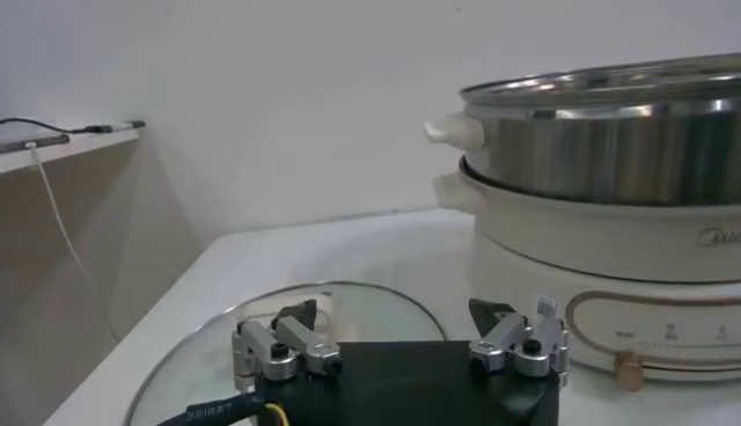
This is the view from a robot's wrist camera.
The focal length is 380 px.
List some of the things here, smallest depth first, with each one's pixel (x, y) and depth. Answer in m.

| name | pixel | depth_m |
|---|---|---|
| stainless steel steamer pot | [666, 132] | 0.216 |
| white electric cooker | [606, 200] | 0.245 |

